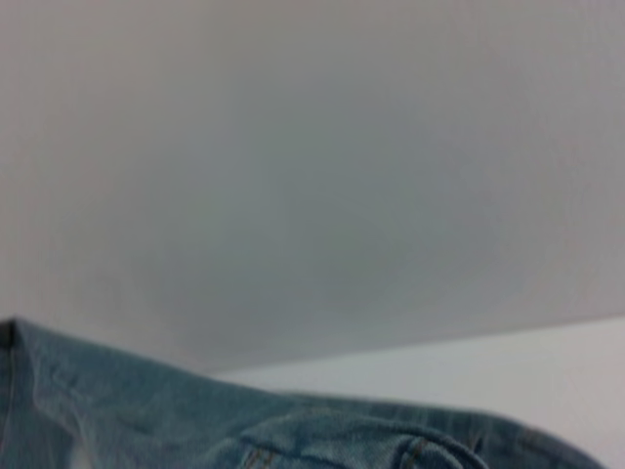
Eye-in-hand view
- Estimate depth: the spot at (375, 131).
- About 0.417 metres.
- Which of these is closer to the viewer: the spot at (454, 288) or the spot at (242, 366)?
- The spot at (454, 288).
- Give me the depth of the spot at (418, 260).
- About 0.471 metres.
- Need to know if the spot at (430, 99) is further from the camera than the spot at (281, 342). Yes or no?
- No.
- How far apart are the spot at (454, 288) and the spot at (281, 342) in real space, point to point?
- About 0.211 metres.
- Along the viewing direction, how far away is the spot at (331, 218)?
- About 0.485 metres.
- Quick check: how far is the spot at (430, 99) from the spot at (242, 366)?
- About 0.394 metres.
